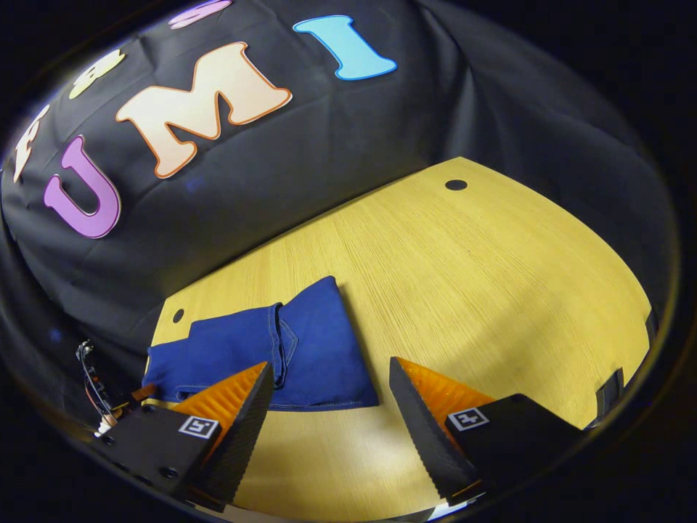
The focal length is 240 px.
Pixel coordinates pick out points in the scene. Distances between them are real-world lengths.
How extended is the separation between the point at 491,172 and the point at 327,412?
68.1cm

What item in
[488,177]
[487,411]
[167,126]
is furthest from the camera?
[488,177]

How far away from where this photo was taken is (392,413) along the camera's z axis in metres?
0.232

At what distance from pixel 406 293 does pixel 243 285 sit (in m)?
0.391

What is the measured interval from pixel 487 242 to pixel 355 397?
346 millimetres

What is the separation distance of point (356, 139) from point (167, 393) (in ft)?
2.640

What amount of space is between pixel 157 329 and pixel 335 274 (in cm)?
65.1

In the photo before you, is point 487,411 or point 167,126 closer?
point 487,411

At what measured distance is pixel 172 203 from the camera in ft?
1.388

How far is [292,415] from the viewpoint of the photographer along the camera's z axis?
270mm

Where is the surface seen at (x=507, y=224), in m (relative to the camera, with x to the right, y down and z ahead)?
(0.303, -0.080, 0.359)

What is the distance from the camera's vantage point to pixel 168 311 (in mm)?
582

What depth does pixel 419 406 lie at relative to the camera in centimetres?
8.9

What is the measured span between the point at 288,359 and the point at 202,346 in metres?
0.202

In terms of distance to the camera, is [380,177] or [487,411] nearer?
[487,411]

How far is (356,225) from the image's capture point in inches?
20.67

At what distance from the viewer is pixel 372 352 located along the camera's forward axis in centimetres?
30.8

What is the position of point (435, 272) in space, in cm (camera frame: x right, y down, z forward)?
(14.4, 2.0, 36.1)

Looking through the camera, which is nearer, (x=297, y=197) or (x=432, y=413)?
(x=432, y=413)

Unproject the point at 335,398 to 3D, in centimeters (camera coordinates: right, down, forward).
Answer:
(-1.3, 19.8, 24.7)

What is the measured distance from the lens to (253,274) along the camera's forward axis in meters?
0.542

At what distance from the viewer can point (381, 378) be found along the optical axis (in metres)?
0.275

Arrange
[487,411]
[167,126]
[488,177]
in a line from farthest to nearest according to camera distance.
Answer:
[488,177] → [167,126] → [487,411]
